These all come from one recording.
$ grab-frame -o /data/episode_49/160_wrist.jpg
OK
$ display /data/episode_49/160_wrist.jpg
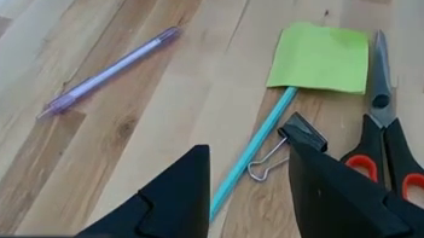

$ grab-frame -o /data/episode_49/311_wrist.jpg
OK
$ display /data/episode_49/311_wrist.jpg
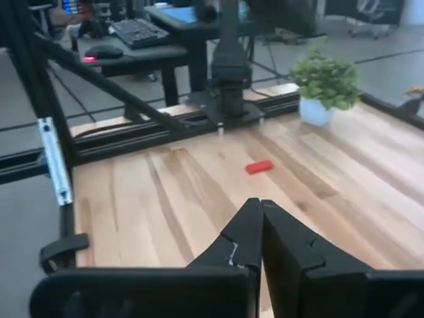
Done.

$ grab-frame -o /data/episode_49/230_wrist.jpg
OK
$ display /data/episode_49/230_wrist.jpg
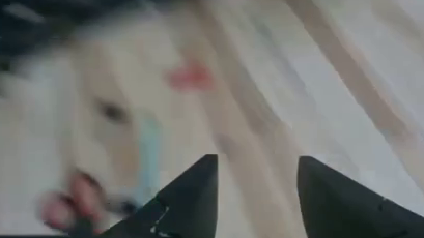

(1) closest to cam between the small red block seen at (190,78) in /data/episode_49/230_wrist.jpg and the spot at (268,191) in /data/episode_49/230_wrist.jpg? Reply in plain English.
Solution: Measured from the camera, the closer of the small red block seen at (190,78) in /data/episode_49/230_wrist.jpg and the spot at (268,191) in /data/episode_49/230_wrist.jpg is the spot at (268,191) in /data/episode_49/230_wrist.jpg.
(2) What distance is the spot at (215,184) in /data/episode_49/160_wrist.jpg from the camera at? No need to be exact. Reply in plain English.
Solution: The spot at (215,184) in /data/episode_49/160_wrist.jpg is at a depth of 0.27 m.
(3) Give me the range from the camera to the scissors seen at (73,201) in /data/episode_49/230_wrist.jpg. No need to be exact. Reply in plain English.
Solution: The scissors seen at (73,201) in /data/episode_49/230_wrist.jpg lies at roughly 0.42 m from the camera.
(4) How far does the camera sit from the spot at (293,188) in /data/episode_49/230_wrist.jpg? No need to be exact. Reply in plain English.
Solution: The camera depth at the spot at (293,188) in /data/episode_49/230_wrist.jpg is 0.37 m.
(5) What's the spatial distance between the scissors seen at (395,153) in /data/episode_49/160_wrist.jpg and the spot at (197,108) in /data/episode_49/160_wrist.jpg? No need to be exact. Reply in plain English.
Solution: Straight-line distance, the scissors seen at (395,153) in /data/episode_49/160_wrist.jpg to the spot at (197,108) in /data/episode_49/160_wrist.jpg: 0.15 m.
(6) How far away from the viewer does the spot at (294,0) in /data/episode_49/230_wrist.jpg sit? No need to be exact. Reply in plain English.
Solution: From the lens, the spot at (294,0) in /data/episode_49/230_wrist.jpg is about 0.49 m away.
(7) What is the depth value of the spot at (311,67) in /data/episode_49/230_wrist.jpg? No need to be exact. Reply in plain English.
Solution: In camera coordinates, the spot at (311,67) in /data/episode_49/230_wrist.jpg has a depth of 0.43 m.
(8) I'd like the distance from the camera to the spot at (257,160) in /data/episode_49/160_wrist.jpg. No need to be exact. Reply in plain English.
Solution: The camera's distance to the spot at (257,160) in /data/episode_49/160_wrist.jpg comes out to 0.28 m.
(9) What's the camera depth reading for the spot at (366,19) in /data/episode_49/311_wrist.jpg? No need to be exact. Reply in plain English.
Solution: From where the picture was taken, the spot at (366,19) in /data/episode_49/311_wrist.jpg is about 4.89 m away.
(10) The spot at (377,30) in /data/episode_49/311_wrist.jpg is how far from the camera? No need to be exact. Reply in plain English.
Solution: The camera's distance to the spot at (377,30) in /data/episode_49/311_wrist.jpg comes out to 4.93 m.
